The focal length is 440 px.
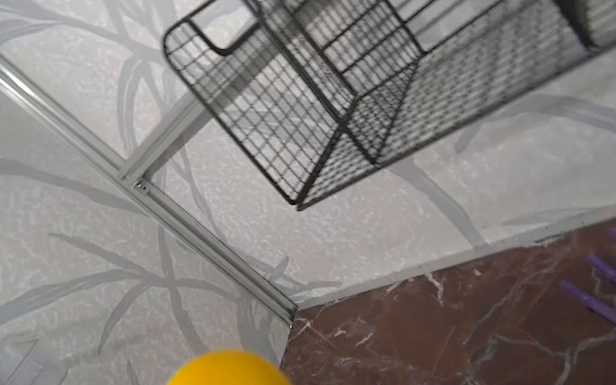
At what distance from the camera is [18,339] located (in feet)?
1.851

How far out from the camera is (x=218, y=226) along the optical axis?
783 mm

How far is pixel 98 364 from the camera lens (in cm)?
62.8

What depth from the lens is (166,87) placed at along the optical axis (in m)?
0.602

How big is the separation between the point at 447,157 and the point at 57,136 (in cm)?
60.0

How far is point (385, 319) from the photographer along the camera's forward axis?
25.87 inches

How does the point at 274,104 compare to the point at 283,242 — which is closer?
the point at 274,104

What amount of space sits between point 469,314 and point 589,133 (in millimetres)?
223

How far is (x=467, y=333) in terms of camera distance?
546 mm

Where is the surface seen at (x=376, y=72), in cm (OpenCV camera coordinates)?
(6.4, -11.2, 46.1)

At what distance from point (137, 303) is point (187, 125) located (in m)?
0.303

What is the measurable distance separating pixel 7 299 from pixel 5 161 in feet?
0.650

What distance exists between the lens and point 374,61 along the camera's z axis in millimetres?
456

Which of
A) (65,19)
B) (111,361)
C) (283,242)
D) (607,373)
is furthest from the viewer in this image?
(283,242)

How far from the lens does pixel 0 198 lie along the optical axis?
1.981 ft

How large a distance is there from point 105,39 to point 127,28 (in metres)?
0.044

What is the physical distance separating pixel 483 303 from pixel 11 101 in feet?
2.411

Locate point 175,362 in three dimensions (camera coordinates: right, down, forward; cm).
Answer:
(-22.2, 26.3, 71.1)

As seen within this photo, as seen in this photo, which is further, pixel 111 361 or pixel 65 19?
pixel 111 361

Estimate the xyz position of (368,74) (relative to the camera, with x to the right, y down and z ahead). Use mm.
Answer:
(56, -111, 464)

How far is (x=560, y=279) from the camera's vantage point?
20.07 inches

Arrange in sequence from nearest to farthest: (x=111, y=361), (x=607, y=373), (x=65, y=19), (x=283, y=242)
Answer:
(x=607, y=373), (x=65, y=19), (x=111, y=361), (x=283, y=242)
